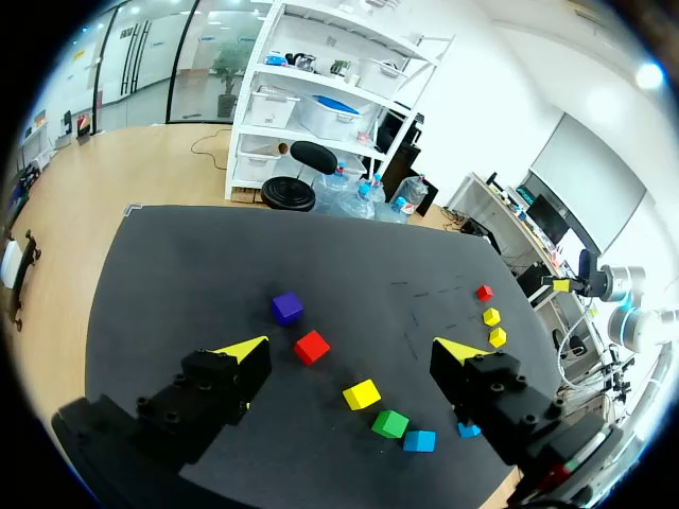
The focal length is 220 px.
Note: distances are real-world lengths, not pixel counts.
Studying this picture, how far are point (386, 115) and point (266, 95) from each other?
109.6 centimetres

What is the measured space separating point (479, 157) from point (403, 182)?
1.178 metres

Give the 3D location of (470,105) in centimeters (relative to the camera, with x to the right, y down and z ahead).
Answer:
(127.1, -162.2, 168.6)

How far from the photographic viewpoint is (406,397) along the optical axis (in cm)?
27.2

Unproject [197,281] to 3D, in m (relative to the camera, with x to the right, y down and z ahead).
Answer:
(-0.214, 0.031, 0.260)

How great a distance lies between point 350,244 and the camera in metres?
0.444

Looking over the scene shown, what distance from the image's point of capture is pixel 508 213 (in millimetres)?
1977

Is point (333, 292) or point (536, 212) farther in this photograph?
point (536, 212)

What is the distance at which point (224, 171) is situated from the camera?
5.295 feet

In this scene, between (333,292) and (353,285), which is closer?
(333,292)

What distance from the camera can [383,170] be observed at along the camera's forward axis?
5.420ft

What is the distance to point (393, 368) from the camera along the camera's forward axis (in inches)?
11.73

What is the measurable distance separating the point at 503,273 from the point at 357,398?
29.80 inches

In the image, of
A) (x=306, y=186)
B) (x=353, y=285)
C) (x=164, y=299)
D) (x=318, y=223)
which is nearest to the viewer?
(x=164, y=299)

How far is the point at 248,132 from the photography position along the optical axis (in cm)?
109.3

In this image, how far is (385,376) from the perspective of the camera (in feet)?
0.933

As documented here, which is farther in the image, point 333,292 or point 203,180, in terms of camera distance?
point 203,180

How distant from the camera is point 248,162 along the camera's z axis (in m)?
1.278

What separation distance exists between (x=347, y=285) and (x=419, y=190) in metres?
1.854

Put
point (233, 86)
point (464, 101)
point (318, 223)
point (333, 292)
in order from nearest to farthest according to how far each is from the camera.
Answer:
point (333, 292) < point (318, 223) < point (464, 101) < point (233, 86)

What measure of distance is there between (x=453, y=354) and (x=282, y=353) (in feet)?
0.746

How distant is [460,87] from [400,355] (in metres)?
2.460

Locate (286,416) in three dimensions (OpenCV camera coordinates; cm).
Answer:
(-7.2, 18.0, 20.2)
